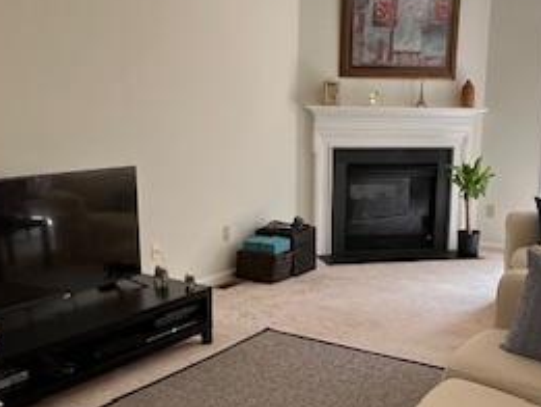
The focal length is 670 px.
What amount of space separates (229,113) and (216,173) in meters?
0.44

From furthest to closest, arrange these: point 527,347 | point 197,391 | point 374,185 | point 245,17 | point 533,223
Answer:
point 374,185
point 245,17
point 533,223
point 197,391
point 527,347

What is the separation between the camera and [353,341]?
3731 millimetres

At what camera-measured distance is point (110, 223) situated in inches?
137

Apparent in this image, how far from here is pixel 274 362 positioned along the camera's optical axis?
3.42 m

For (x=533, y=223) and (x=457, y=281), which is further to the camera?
(x=457, y=281)

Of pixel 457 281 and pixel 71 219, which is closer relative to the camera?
pixel 71 219

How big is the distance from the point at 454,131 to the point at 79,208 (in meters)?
3.63

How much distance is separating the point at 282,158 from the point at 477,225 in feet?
6.70

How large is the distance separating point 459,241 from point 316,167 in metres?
1.45

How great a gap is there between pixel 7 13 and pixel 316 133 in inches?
110

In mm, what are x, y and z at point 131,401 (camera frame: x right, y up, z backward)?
(-613, -886, -2974)

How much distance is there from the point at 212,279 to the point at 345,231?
141cm

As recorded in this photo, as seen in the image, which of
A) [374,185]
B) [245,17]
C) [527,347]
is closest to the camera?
[527,347]

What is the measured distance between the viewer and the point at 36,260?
310 cm

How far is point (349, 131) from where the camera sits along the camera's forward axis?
5.58 meters

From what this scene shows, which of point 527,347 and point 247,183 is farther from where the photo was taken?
point 247,183

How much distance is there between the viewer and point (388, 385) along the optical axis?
3125 mm

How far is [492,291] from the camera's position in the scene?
15.5 feet

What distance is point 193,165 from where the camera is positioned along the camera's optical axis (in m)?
4.56

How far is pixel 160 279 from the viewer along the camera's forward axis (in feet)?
12.3

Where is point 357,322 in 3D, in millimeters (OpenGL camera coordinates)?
(541, -736, -4051)

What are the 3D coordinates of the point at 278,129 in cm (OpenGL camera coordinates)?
(8, 58, -537)
